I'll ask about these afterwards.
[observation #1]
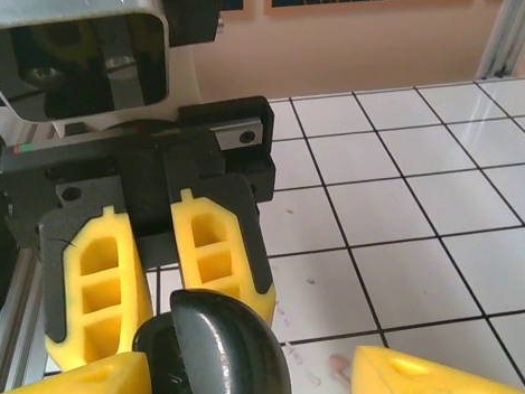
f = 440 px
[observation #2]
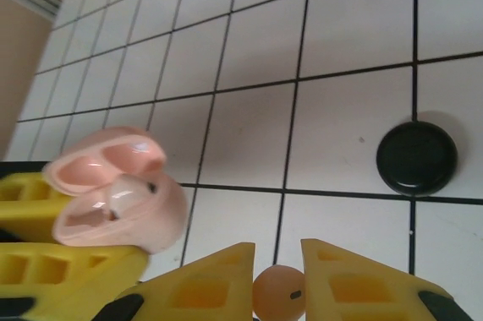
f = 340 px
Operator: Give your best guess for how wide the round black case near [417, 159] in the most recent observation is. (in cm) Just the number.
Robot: 4.8
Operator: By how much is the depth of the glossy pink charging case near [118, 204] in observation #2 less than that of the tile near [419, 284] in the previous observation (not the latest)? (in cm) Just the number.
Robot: 31.6
